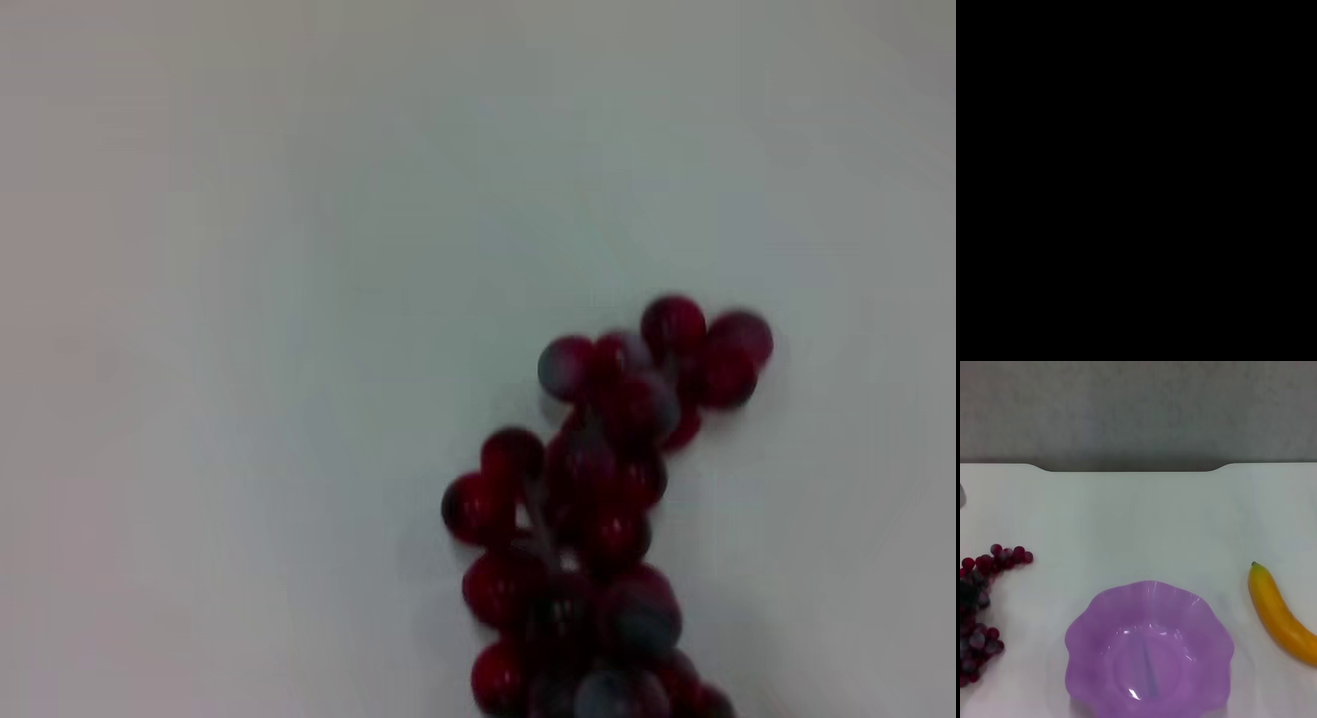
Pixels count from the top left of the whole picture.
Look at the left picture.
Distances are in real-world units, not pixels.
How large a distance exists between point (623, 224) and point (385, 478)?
10.0 centimetres

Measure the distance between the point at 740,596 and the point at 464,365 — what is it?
0.304ft

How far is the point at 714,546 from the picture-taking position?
229mm

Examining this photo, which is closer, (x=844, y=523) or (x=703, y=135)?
(x=844, y=523)

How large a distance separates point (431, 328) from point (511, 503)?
6.3 centimetres

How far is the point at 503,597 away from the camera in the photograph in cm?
20.2

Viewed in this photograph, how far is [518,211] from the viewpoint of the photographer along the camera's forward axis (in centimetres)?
26.9

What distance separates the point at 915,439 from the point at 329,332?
15.9 cm

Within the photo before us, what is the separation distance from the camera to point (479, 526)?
216mm

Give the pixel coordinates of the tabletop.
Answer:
(270,299)

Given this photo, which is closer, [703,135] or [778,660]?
[778,660]

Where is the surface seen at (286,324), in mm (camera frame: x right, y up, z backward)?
(-53, 11, -265)

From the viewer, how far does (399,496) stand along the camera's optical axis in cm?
24.3

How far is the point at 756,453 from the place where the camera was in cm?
23.7

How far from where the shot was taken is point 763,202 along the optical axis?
26.2 cm

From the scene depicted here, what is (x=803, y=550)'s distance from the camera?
0.227 metres

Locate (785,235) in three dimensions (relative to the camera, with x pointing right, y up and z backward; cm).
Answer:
(8.9, 3.6, -25.7)
